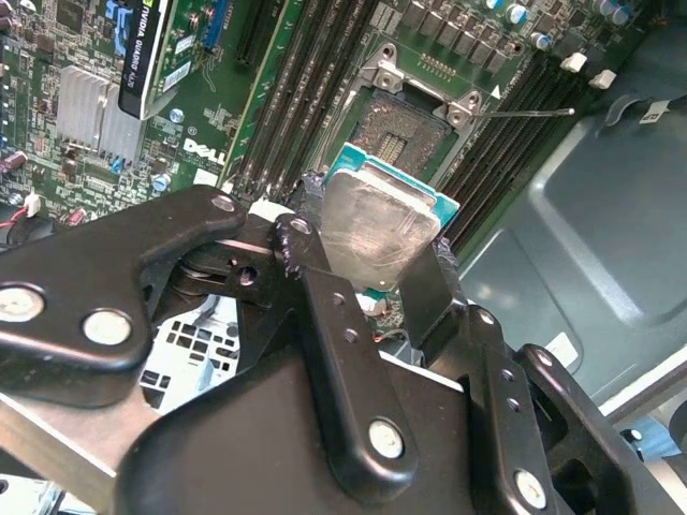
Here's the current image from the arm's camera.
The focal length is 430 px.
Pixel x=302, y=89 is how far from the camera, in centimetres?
Around 23.5 centimetres
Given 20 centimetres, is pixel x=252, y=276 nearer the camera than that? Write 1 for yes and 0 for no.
1
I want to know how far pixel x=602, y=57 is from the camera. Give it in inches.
Around 8.8 inches
